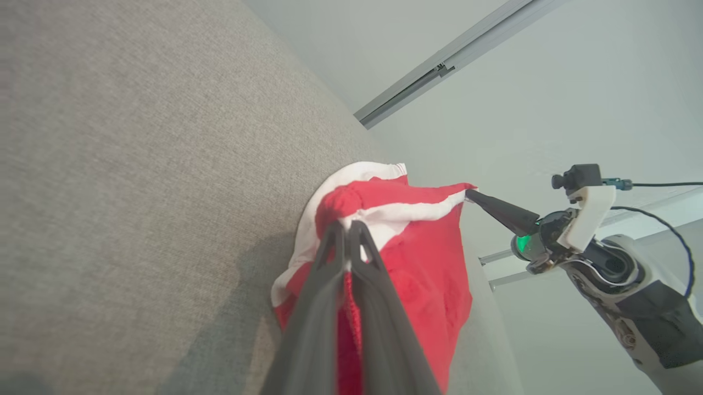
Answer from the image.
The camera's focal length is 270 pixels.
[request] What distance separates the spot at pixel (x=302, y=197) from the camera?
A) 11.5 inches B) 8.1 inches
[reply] B
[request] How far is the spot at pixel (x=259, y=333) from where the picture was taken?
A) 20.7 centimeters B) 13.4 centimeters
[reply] B
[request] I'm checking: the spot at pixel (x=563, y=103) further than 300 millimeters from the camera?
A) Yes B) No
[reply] A
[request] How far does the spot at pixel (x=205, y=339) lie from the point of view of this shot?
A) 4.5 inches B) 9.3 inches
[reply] A
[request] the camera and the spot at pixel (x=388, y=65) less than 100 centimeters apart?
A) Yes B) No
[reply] A
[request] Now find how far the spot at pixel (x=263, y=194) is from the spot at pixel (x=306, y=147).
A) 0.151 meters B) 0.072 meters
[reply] B
